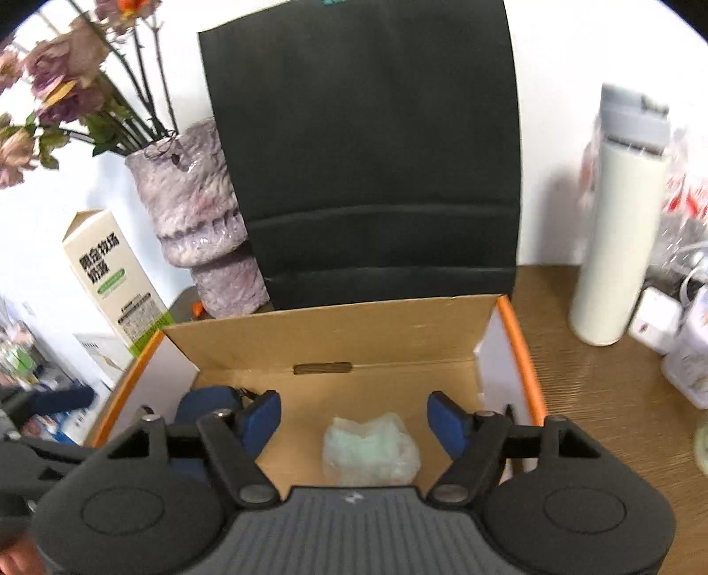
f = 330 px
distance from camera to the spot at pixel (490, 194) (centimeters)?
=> About 23 cm.
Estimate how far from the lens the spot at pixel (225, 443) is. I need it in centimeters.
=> The depth is 7 cm.
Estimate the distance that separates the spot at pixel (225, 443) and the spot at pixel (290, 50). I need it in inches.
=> Approximately 10 in.
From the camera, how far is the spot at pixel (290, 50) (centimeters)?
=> Looks like 19 cm.
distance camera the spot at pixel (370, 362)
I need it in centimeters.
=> Around 30 cm.
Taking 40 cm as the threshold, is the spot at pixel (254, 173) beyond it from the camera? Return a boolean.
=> false
